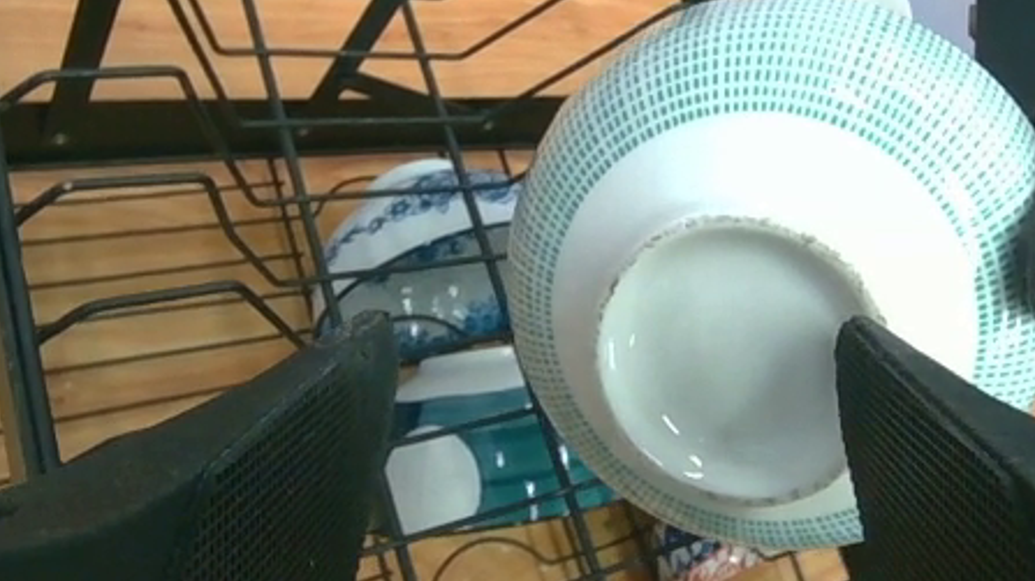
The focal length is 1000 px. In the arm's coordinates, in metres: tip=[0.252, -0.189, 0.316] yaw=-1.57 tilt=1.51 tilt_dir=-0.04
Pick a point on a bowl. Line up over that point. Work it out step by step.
Bowl: at (783, 172)
Going straight down, the gripper lands at: (594, 347)
Offset right in the picture ≈ 0.016 m
Offset up in the picture ≈ 0.023 m
Picture right, in the arm's axes = (cos(yaw), sin(yaw)) = (cos(-1.57), sin(-1.57)) = (0.001, -1.000)
Picture up, in the arm's axes = (-sin(yaw), cos(yaw)) = (1.000, 0.001)
Move = offset right × picture right + offset up × picture up = 0.016 × (0.001, -1.000) + 0.023 × (1.000, 0.001) = (0.023, -0.016) m
Goal = tip + move = (0.252, -0.189) + (0.023, -0.016) = (0.275, -0.205) m
Length of the move = √(0.023² + (-0.016)²) = 0.028 m
Already lined up (within 0.02 m)? 0.028 ≥ 0.02, so no
